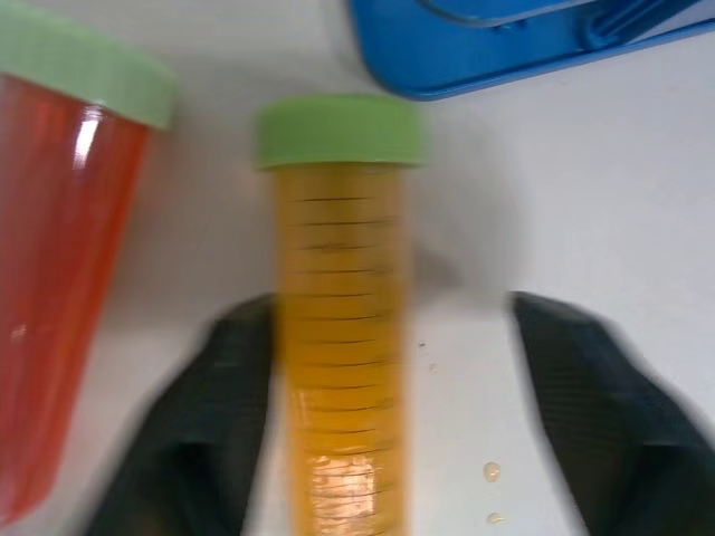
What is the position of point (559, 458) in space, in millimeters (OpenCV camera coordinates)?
(38, 36, 82)

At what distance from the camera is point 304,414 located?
3.81 inches

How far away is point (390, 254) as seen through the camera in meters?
0.090

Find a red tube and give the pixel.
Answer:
(62, 256)

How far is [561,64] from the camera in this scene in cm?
10.3

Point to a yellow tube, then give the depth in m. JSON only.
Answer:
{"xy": [340, 335], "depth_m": 0.089}

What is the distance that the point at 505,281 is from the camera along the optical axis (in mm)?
111

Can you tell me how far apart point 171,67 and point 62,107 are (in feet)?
0.081

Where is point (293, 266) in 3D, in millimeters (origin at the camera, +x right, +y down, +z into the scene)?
(-13, -1, 89)

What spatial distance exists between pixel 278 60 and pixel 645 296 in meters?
0.110

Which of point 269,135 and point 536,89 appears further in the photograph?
point 536,89

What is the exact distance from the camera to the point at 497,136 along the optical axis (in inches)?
4.22

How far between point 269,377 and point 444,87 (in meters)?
0.075

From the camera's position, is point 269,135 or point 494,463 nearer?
point 269,135

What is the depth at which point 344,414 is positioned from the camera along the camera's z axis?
0.094 metres

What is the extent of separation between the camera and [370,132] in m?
0.082

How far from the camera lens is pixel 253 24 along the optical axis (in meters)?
0.099

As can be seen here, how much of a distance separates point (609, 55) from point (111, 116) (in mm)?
112
